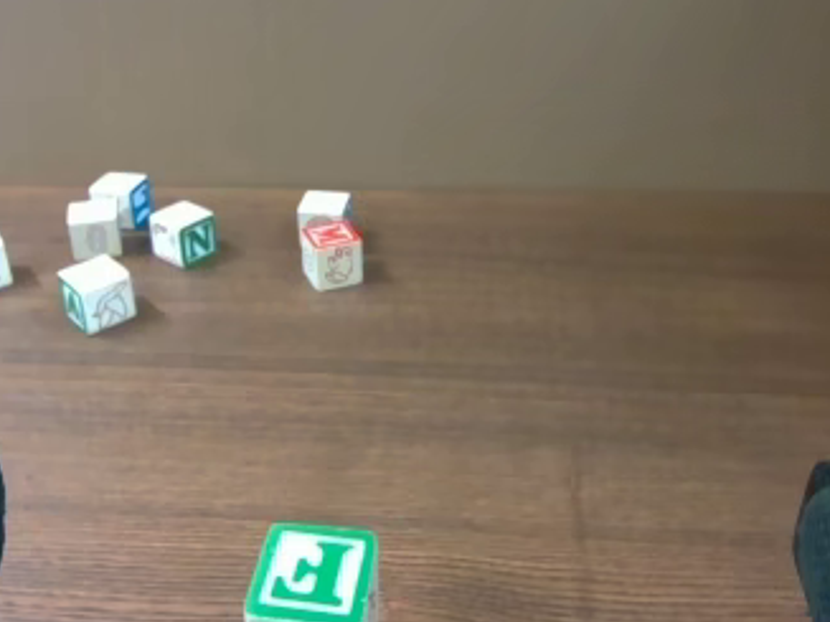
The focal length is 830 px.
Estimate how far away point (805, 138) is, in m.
0.624
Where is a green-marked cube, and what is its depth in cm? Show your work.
Position in the image: (316, 590)
Opposite edges: (250, 590), (376, 590)
Apparent size = 376 - 250 = 126 px
True size: about 3.2 cm
Distance = focal length * true size / apparent size = 830 * 3.2 / 126 = 21.1 cm
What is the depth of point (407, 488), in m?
0.357
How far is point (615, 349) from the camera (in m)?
0.451
